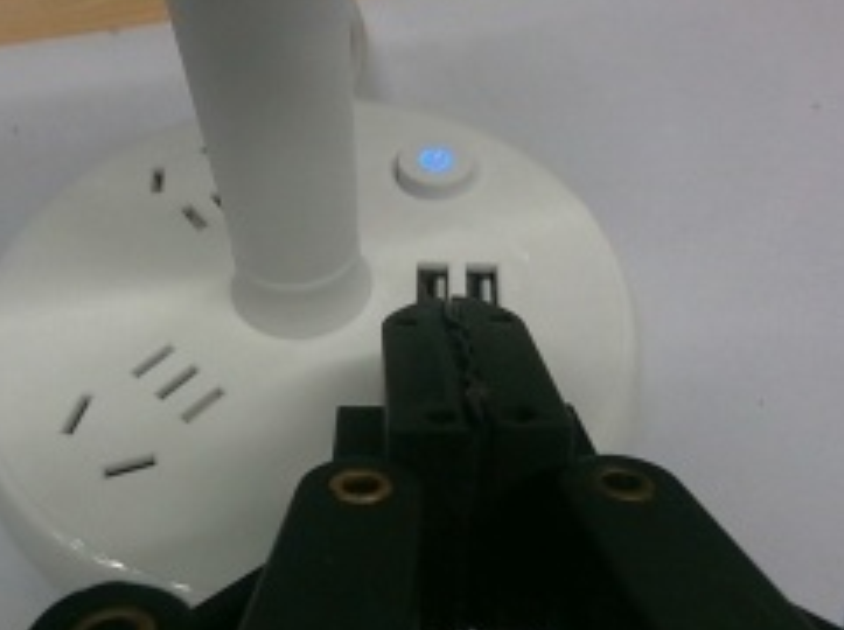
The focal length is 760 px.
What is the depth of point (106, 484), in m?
0.112
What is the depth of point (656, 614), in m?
0.057
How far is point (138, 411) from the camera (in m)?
0.119
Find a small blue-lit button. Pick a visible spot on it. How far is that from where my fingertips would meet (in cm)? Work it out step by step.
Where the fingertips would meet: at (439, 390), depth ≈ 11.4 cm
Small blue-lit button: at (432, 166), depth ≈ 15.1 cm
Ahead = object depth − fingertip depth = 15.1 − 11.4 = 3.7 cm
Right of the fingertips ≈ 0.2 cm
Down from the fingertips ≈ -4.2 cm
Total distance = √(ahead² + right² + down²) = √(3.7² + 0.2² + (-4.2)²) = 5.6 cm
